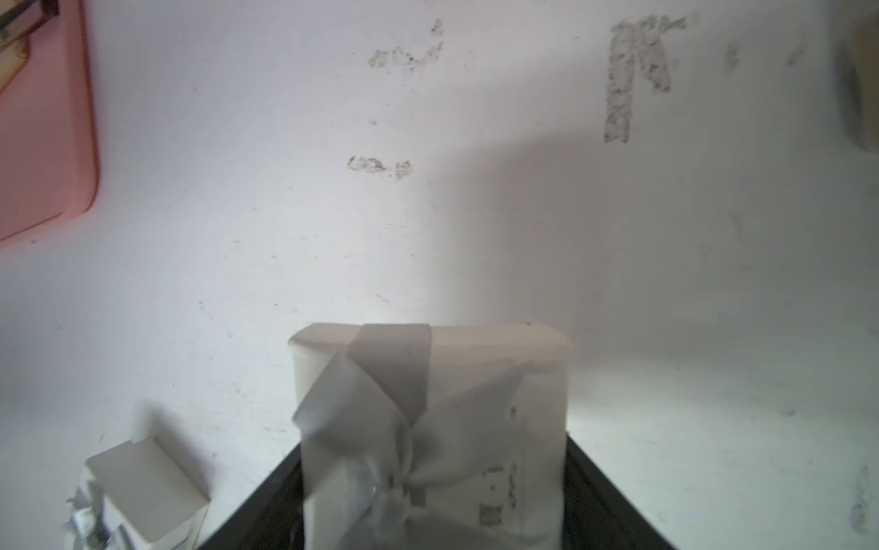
Does the grey ribbon bow located at (87, 525) appear on the left or right relative to the tool tip?
A: left
B: right
A

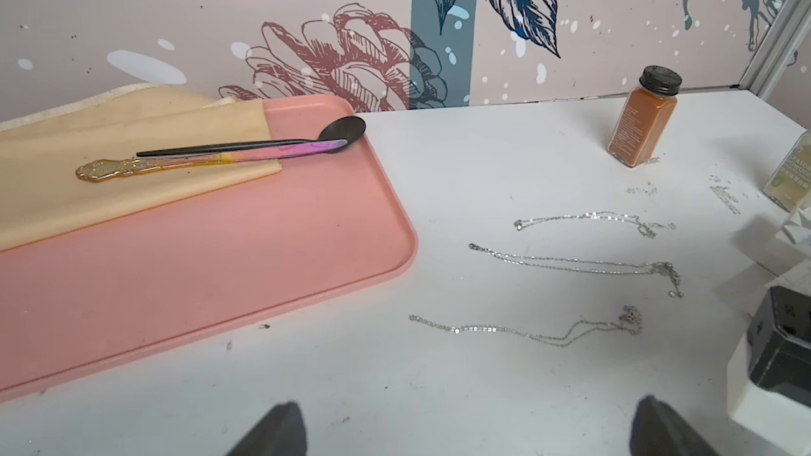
Does the spoon located at (348, 129) appear on the left or right relative to the tool tip?
A: left
B: right
A

